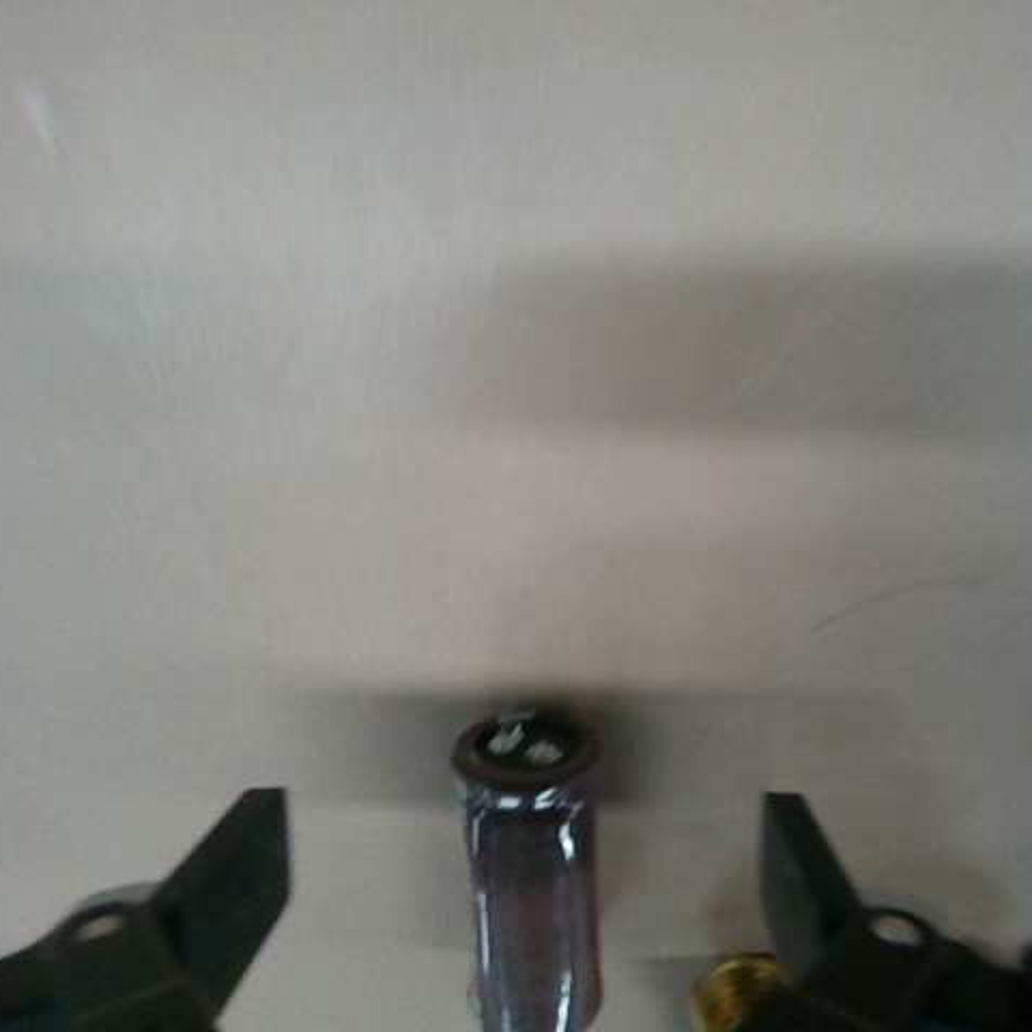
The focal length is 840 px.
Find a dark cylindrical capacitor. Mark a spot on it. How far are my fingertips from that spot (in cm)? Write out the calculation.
Where the fingertips would meet: at (524, 840), depth: about 16.4 cm
Dark cylindrical capacitor: at (523, 873), depth: about 15.9 cm
Forward = object depth - fingertip depth = 15.9 - 16.4 = -0.5 cm
Right of the fingertips: about 0.0 cm
Down from the fingertips: about 0.5 cm
Distance = sqrt(forward^2 + right^2 + down^2) = sqrt((-0.5)^2 + 0.0^2 + 0.5^2) = 0.7 cm
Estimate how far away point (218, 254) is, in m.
0.16
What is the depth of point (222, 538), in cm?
17.8
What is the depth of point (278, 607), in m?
0.18
